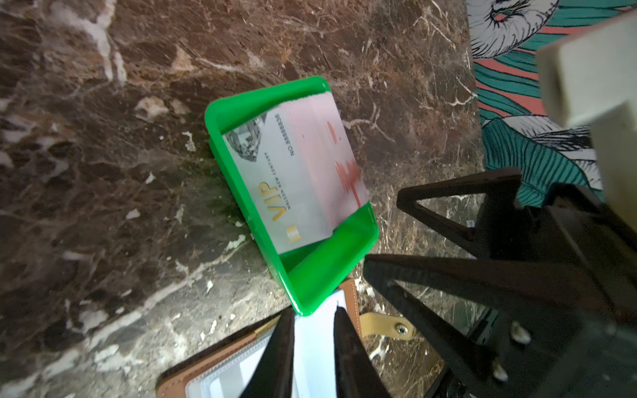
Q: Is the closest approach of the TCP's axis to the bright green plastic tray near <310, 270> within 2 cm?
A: no
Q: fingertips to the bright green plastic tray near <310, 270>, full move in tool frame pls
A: 0.1 cm to the right / 4.2 cm down / 7.0 cm forward
